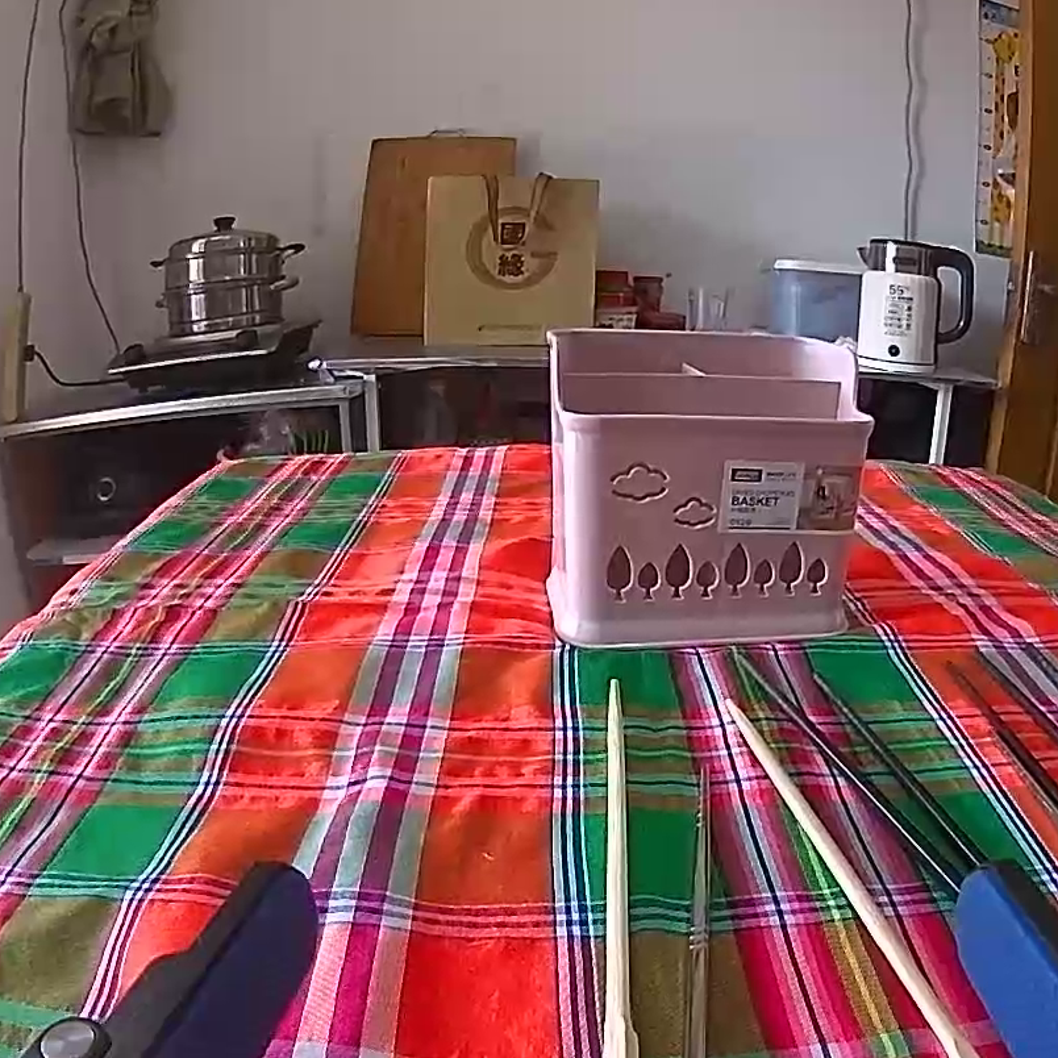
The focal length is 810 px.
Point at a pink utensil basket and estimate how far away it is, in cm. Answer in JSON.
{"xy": [711, 461], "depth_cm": 35.4}
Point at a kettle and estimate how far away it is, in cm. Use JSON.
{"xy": [900, 288], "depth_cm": 126.1}
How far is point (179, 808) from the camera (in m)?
0.254
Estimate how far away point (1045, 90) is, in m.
1.111
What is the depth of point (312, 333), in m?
1.464
